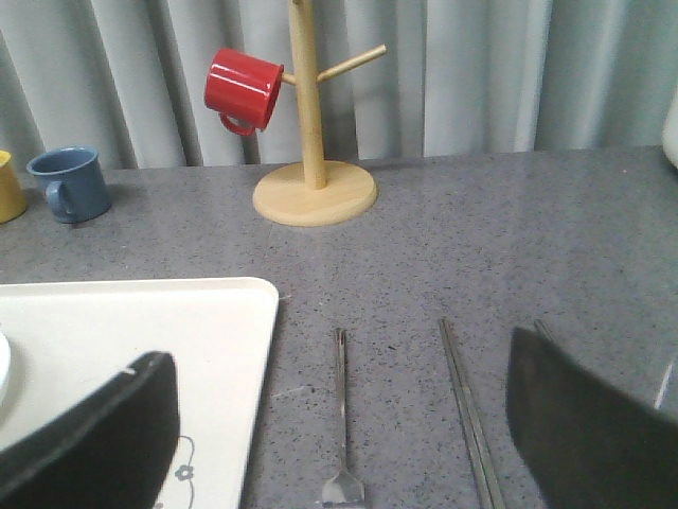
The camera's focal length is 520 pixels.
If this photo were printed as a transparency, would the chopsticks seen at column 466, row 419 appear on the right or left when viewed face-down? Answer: Left.
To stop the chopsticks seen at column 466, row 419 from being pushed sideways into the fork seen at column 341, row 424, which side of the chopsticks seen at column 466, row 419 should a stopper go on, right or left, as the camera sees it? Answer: Left.
